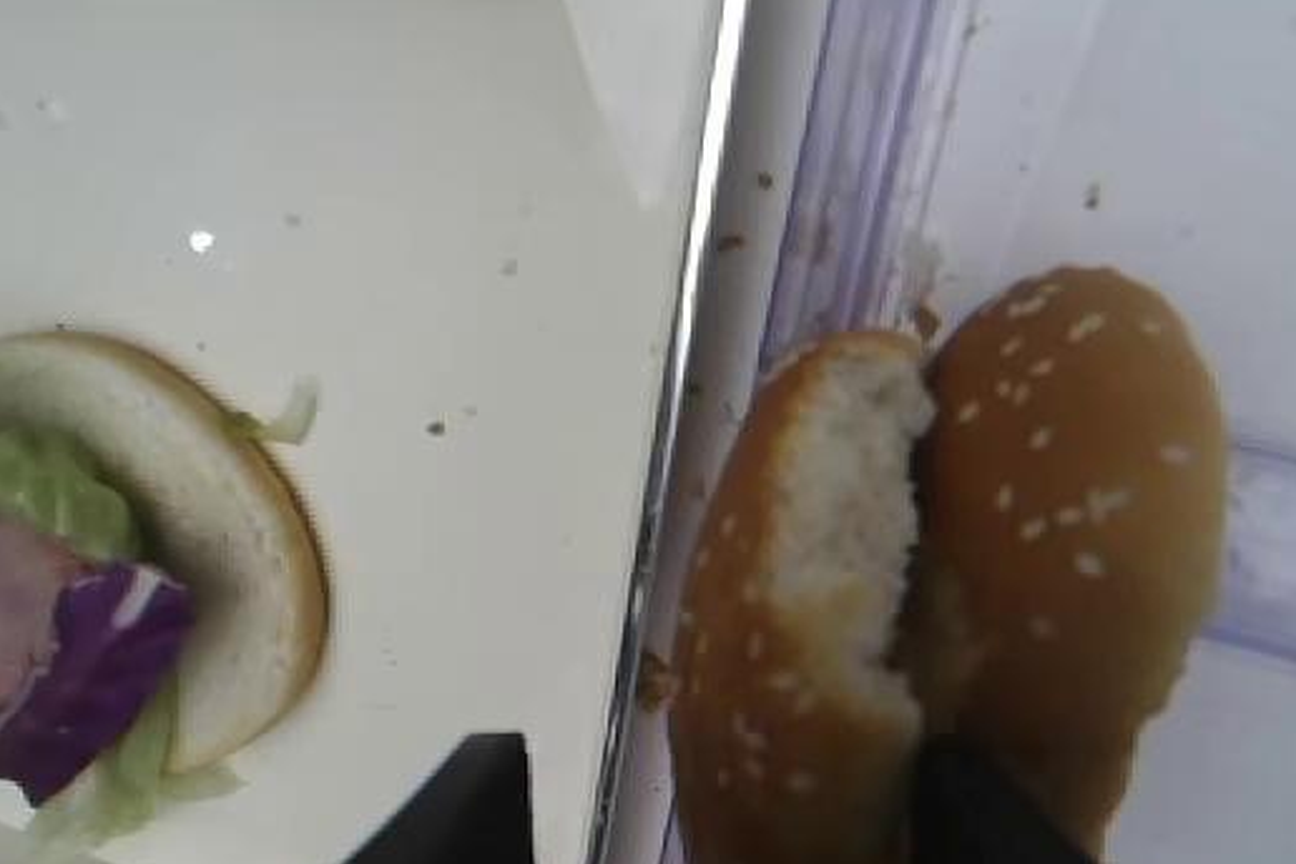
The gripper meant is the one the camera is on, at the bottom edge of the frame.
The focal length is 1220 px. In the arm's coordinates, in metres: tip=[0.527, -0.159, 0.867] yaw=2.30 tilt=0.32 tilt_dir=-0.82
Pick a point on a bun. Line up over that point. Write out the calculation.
Bun: pixel (224, 526)
Going straight down, the gripper lands at: (901, 493)
Gap right in the image ≈ -0.121 m
Gap up in the image ≈ -0.015 m
Image right, in the arm's axes = (cos(yaw), sin(yaw)) = (cos(2.30), sin(2.30)) = (-0.666, 0.746)
Image up, in the arm's axes = (-sin(yaw), cos(yaw)) = (-0.746, -0.666)
Move = gap right · image right + gap up · image up = -0.121 · (-0.666, 0.746) + (-0.015) · (-0.746, -0.666) = (0.092, -0.080) m
New position = tip + move = (0.527, -0.159) + (0.092, -0.080) = (0.619, -0.239) m
Distance to move = √(0.092² + (-0.080)²) = 0.122 m
Lined up to begin with (within 0.02 m)? 0.122 ≥ 0.02, so no
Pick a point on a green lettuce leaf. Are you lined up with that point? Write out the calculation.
Green lettuce leaf: pixel (41, 480)
Going straight down, the gripper lands at: (901, 493)
Gap right in the image ≈ -0.142 m
Gap up in the image ≈ -0.002 m
Image right, in the arm's axes = (cos(yaw), sin(yaw)) = (cos(2.30), sin(2.30)) = (-0.666, 0.746)
Image up, in the arm's axes = (-sin(yaw), cos(yaw)) = (-0.746, -0.666)
Move = gap right · image right + gap up · image up = -0.142 · (-0.666, 0.746) + (-0.002) · (-0.746, -0.666) = (0.096, -0.105) m
New position = tip + move = (0.527, -0.159) + (0.096, -0.105) = (0.623, -0.264) m
Distance to move = √(0.096² + (-0.105)²) = 0.142 m
Lined up (within 0.02 m)? 0.142 ≥ 0.02, so no
